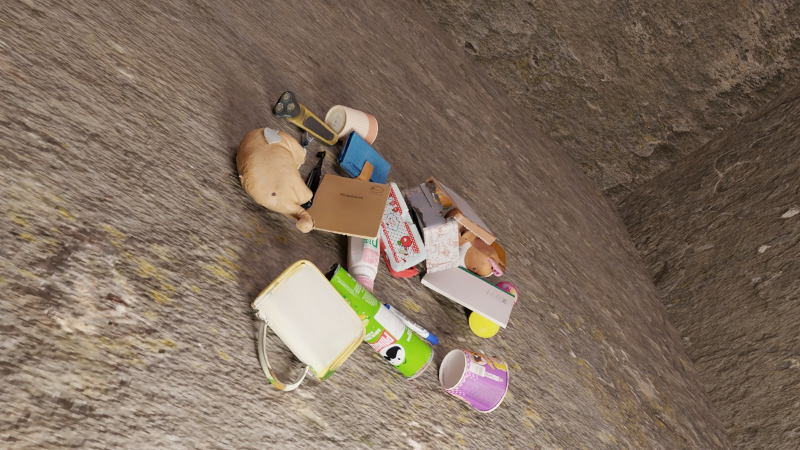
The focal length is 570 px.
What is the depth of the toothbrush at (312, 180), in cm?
118.0
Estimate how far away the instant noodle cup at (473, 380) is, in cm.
110.1
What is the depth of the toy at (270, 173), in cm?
101.7
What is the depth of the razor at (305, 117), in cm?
126.7
